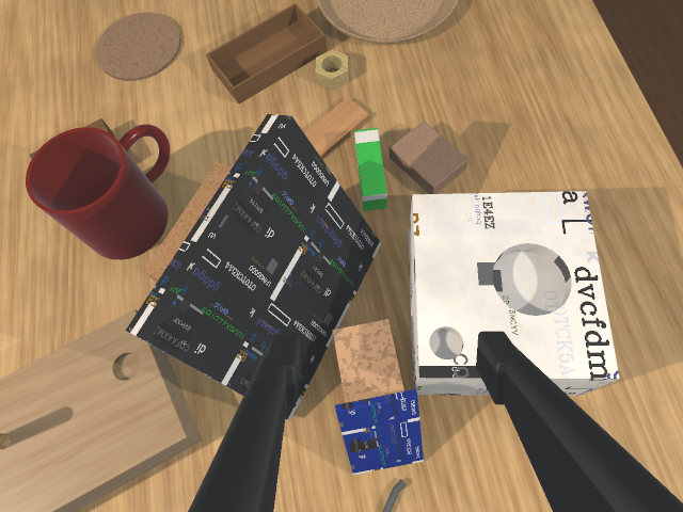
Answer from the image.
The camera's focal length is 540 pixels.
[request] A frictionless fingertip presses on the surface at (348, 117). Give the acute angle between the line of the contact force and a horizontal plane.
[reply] 90 degrees
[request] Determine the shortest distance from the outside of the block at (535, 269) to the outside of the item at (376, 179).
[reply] 3 centimeters
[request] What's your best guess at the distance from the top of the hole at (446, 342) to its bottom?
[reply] 1 centimeter
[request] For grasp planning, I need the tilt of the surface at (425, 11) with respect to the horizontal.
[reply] 0 degrees
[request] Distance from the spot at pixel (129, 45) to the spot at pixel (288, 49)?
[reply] 17 centimeters
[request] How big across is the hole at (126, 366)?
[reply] 2 centimeters
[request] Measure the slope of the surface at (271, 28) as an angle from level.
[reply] 89 degrees
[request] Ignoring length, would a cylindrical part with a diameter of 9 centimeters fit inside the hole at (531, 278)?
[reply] No
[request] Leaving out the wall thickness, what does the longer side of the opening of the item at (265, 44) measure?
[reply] 10 centimeters
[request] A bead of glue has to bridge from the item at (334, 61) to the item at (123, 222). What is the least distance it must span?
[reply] 16 centimeters
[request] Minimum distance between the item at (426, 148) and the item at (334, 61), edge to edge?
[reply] 9 centimeters
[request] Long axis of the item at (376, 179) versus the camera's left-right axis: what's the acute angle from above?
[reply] 85 degrees
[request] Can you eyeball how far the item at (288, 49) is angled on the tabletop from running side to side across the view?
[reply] 35 degrees
